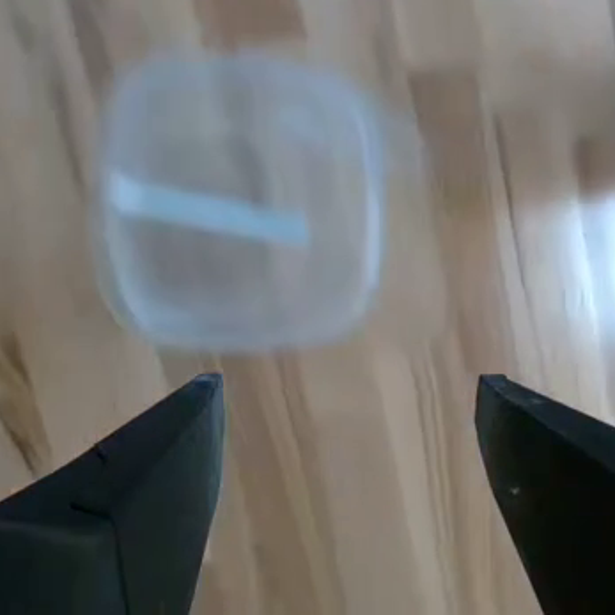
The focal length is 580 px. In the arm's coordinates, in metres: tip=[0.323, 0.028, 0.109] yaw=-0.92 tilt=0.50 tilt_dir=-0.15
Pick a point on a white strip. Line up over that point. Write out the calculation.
White strip: at (217, 215)
Going straight down, the gripper lands at: (213, 341)
Offset right in the image ≈ 0.001 m
Offset up in the image ≈ 0.048 m
Image right, in the arm's axes = (cos(yaw), sin(yaw)) = (cos(-0.92), sin(-0.92)) = (0.606, -0.796)
Image up, in the arm's axes = (-sin(yaw), cos(yaw)) = (0.796, 0.606)
Move = offset right × image right + offset up × image up = 0.001 × (0.606, -0.796) + 0.048 × (0.796, 0.606) = (0.039, 0.028) m
Target = tip + move = (0.323, 0.028) + (0.039, 0.028) = (0.362, 0.056) m
Distance to move = √(0.039² + 0.028²) = 0.048 m
Lined up already (within 0.02 m)? 0.048 ≥ 0.02, so no
